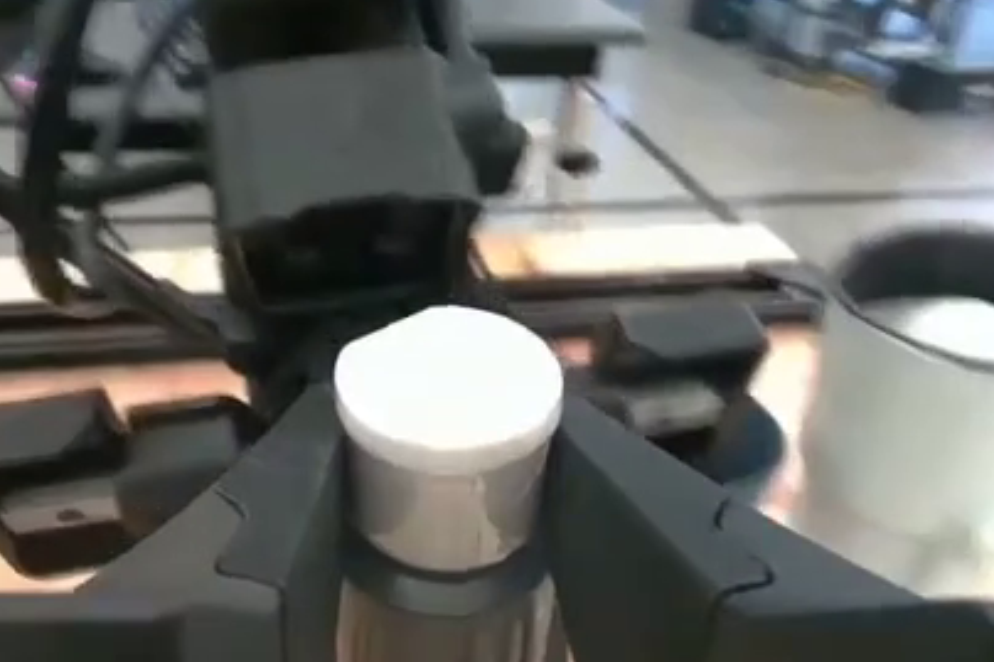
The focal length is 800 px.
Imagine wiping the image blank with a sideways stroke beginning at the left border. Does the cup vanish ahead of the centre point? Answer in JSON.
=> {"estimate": "no"}
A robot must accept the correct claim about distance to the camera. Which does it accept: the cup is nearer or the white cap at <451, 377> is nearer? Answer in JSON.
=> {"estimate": "the white cap is nearer"}
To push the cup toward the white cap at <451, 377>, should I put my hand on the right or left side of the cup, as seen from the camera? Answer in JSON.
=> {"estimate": "right"}
